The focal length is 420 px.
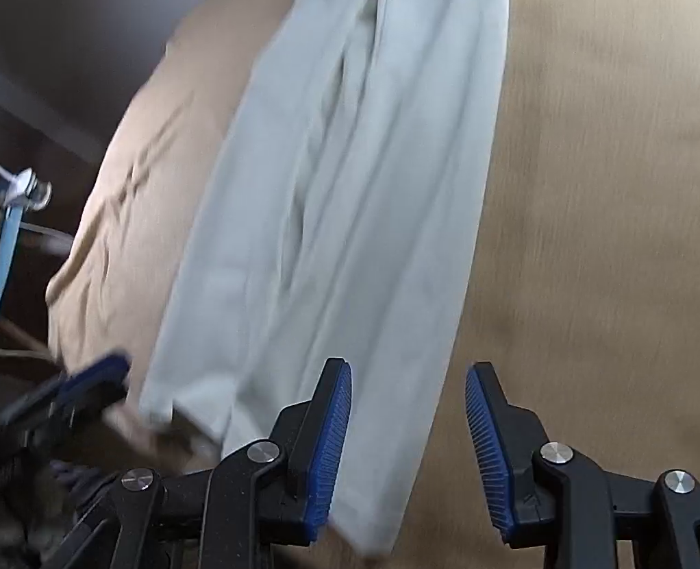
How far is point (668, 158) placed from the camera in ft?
0.444

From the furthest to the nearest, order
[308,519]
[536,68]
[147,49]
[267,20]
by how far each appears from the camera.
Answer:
1. [147,49]
2. [267,20]
3. [536,68]
4. [308,519]

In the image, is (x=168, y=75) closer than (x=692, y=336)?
No

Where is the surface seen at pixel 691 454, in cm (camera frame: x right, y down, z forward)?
(11.9, 6.4, 10.3)

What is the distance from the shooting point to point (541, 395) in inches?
5.57

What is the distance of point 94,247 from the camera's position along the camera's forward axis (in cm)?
41.0

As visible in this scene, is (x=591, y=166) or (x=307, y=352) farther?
(x=307, y=352)

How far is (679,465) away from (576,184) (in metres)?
0.124

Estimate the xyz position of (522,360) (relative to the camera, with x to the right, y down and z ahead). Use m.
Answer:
(0.066, 0.030, 0.149)

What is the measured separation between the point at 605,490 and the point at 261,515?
0.062m

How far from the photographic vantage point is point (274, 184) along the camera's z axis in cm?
25.6

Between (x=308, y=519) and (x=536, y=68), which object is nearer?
(x=308, y=519)

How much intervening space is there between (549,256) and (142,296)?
0.299 meters

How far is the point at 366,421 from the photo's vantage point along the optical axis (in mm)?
172

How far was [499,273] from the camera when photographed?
16.4 cm

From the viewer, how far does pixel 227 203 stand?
277 mm

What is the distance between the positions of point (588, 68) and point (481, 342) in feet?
0.495

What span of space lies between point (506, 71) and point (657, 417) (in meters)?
0.183

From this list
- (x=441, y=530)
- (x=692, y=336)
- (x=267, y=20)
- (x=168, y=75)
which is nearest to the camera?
(x=692, y=336)

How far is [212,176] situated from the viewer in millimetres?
300

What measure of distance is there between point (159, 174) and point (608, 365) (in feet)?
1.290

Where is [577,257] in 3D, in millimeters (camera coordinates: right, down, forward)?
(90, -11, 149)

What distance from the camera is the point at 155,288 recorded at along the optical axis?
12.02 inches
